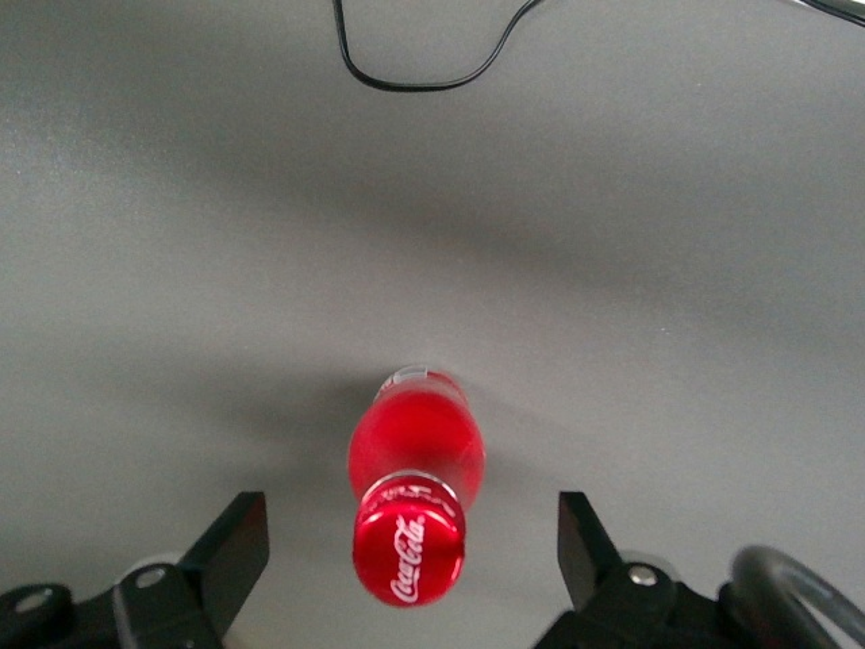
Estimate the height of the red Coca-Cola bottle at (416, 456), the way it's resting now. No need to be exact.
18 cm
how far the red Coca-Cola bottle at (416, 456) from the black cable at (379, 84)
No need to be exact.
23 cm
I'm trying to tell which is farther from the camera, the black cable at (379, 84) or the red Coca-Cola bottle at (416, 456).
the black cable
